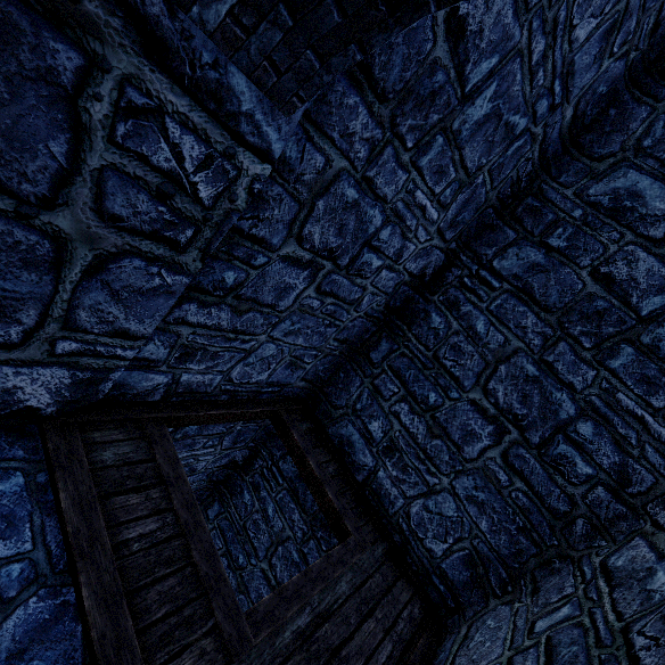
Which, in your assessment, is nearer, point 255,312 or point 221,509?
point 255,312

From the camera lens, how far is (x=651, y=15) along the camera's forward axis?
307cm

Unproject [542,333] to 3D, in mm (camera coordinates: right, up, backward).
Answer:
(2123, -9, -3705)

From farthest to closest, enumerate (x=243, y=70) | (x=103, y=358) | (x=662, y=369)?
(x=662, y=369) > (x=103, y=358) > (x=243, y=70)

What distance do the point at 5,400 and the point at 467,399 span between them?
388 cm

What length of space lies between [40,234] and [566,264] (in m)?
4.19

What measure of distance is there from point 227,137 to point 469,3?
5.25 ft

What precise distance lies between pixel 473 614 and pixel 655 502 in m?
1.93

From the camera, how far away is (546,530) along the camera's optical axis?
3.44 m

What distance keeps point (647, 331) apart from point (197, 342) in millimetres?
3910

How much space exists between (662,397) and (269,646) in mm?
3681

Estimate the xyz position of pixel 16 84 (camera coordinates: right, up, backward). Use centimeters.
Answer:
(-104, 81, -120)

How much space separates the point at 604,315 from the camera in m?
3.46

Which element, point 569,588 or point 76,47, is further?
point 569,588

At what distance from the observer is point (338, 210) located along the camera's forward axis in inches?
106

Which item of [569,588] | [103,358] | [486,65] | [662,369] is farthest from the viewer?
[662,369]

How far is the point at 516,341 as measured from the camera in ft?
12.5

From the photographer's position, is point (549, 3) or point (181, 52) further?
point (549, 3)

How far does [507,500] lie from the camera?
143 inches

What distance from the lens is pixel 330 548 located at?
15.0ft

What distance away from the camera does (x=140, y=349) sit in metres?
2.61

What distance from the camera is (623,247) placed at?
11.4 ft

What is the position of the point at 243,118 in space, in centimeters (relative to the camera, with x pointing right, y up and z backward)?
(-41, 98, -169)
